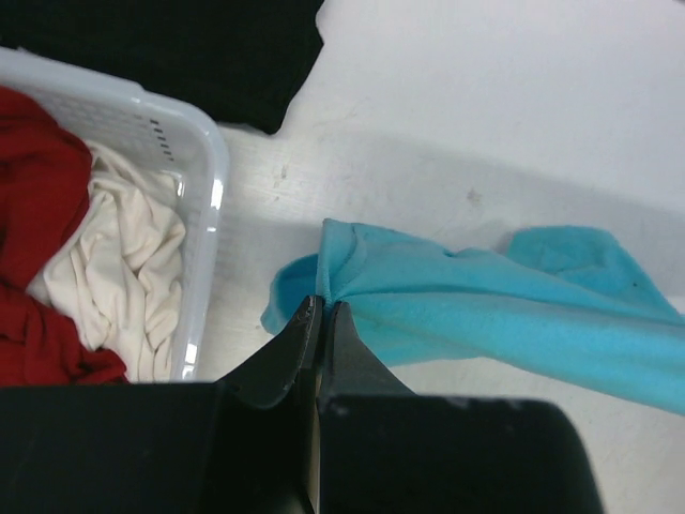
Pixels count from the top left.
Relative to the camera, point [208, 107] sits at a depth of 33 cm.
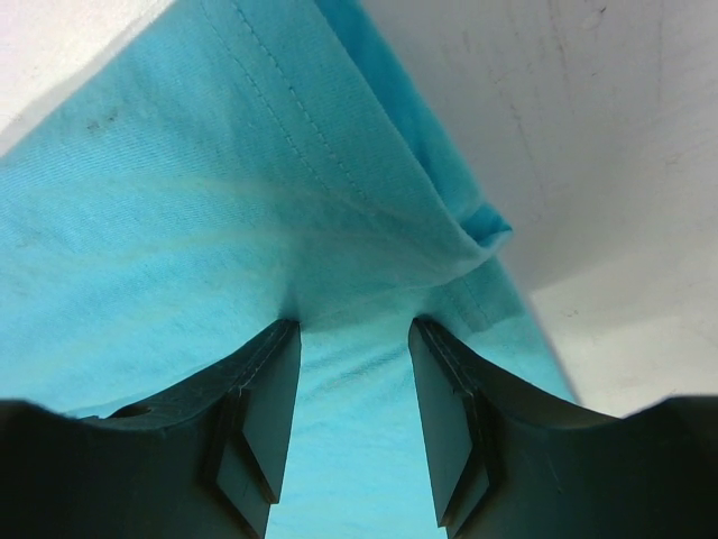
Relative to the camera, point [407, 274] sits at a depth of 13 cm.
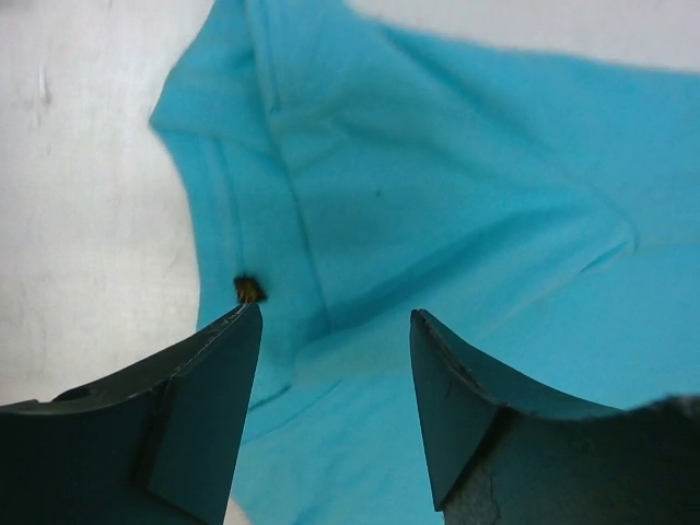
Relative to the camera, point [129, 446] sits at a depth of 6 cm.
